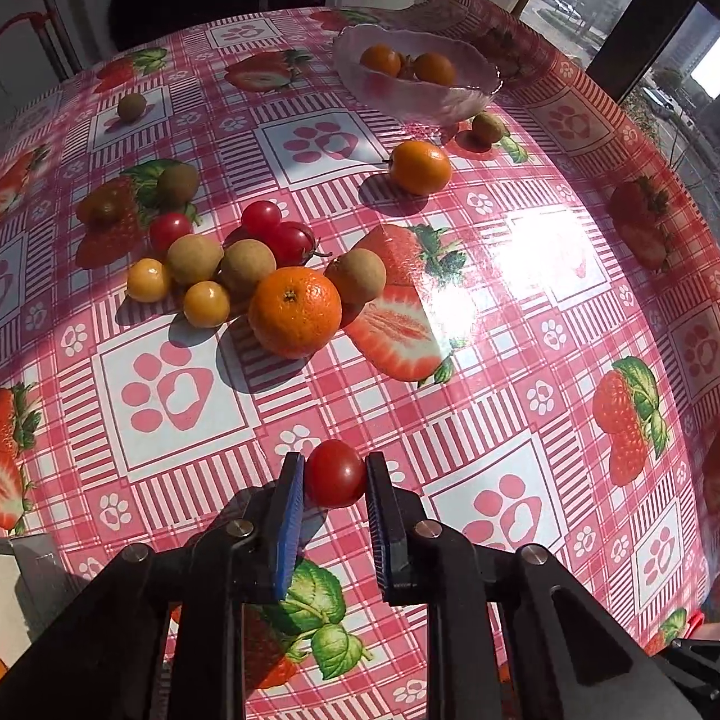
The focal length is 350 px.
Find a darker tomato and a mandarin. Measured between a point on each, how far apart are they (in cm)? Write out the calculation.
Darker tomato: pixel (106, 203), depth ≈ 15.2 cm
Mandarin: pixel (295, 311), depth ≈ 13.0 cm
Offset in the image plane ≈ 14.0 cm
Depth offset = 15.2 - 13.0 = 2.2 cm
Straight-line distance = √(offset in the image plane² + depth offset²) = √(14.0² + 2.2²) = 14.2 cm
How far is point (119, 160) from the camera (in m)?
0.180
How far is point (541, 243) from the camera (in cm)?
18.8
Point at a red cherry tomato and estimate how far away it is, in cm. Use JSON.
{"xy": [336, 473], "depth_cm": 11.2}
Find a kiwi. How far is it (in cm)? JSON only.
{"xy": [177, 181], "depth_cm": 15.5}
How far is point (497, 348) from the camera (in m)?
0.169
